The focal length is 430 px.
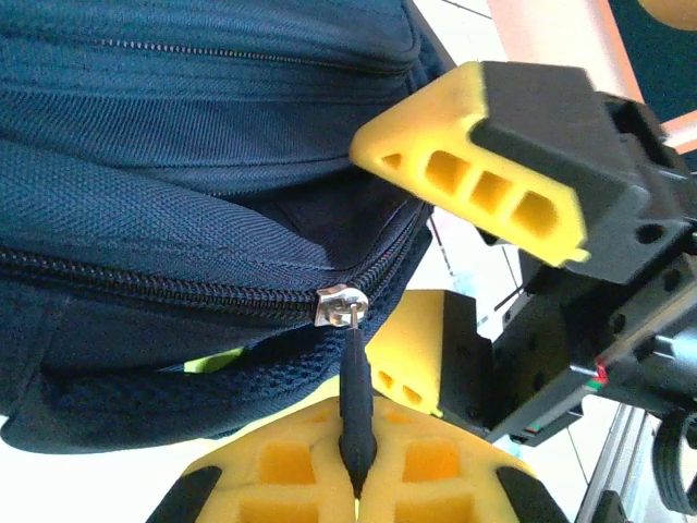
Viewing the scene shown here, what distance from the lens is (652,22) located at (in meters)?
0.489

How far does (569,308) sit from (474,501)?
9.9cm

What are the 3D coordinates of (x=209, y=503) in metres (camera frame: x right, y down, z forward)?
(-0.018, 0.031, 0.055)

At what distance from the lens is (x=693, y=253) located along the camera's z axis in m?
0.109

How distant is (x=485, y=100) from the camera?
3.84 inches

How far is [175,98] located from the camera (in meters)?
0.098

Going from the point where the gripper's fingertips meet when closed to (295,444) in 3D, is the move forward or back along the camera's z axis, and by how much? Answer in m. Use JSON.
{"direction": "back", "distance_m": 0.022}

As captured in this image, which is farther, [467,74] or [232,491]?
[467,74]

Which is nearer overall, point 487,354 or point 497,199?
point 497,199

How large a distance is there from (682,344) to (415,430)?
0.299 feet

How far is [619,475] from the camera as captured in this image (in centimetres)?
46.5

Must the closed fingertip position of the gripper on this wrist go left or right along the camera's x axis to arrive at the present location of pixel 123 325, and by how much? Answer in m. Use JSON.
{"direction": "left", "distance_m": 0.047}

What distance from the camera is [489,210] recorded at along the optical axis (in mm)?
103

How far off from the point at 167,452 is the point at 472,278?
0.258m

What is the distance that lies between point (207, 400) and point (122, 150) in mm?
59

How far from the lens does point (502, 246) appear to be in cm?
40.0

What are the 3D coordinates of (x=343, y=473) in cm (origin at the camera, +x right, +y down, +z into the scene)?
(0.0, 3.1, 6.3)

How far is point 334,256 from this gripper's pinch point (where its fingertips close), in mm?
41

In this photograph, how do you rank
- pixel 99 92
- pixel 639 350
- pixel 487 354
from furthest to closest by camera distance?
1. pixel 487 354
2. pixel 639 350
3. pixel 99 92

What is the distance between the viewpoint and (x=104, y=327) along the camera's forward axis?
8.7 centimetres

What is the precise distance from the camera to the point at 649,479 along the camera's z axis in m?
0.523

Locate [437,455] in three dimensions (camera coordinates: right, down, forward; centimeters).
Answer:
(1.5, 3.2, 7.1)

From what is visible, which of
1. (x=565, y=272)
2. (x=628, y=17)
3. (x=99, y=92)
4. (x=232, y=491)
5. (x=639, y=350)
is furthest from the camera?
(x=628, y=17)

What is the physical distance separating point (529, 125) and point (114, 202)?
0.286 ft

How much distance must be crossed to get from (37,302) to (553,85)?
12.7 centimetres

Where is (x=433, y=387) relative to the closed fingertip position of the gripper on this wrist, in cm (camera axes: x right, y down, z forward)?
(3.2, 1.4, 7.3)

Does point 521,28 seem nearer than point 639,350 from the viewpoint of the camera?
No
